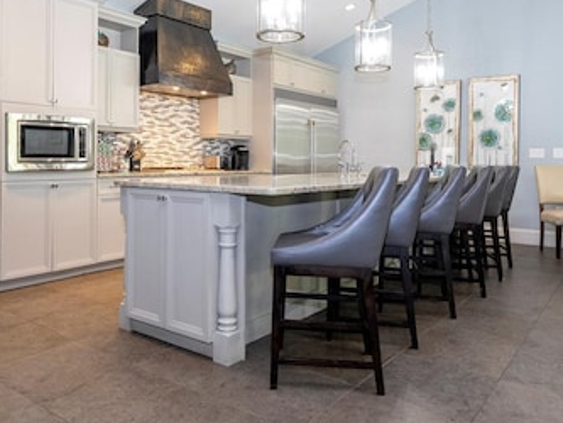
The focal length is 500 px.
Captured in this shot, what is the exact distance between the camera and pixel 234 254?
2415 millimetres

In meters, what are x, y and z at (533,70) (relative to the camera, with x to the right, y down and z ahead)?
(2.86, -1.63, 5.75)

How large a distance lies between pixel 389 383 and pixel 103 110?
344 centimetres

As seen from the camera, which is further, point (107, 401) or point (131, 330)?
point (131, 330)

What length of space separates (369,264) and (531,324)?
1586mm

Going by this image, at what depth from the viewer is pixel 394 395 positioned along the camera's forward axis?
86.2 inches

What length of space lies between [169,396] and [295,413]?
518mm

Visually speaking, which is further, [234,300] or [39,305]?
[39,305]

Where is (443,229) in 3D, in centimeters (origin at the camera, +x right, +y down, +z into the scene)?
(96, 9, 308)

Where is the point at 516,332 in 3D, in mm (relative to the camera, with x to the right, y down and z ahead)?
(1315, 665, 2996)

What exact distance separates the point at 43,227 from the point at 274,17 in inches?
95.0

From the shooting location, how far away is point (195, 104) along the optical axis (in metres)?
5.92

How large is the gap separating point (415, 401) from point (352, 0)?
17.1ft

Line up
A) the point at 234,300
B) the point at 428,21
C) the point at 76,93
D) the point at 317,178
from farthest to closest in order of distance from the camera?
the point at 428,21, the point at 76,93, the point at 317,178, the point at 234,300

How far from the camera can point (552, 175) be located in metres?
5.49

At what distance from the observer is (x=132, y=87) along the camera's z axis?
4703 mm

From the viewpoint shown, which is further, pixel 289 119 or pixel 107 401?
pixel 289 119

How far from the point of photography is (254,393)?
2.16 m

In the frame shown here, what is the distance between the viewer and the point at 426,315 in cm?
328

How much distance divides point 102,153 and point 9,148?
1361mm

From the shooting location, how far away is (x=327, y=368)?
2354 mm

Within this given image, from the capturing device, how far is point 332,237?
214cm

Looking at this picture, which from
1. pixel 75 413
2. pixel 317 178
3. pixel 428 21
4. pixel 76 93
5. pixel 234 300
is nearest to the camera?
pixel 75 413
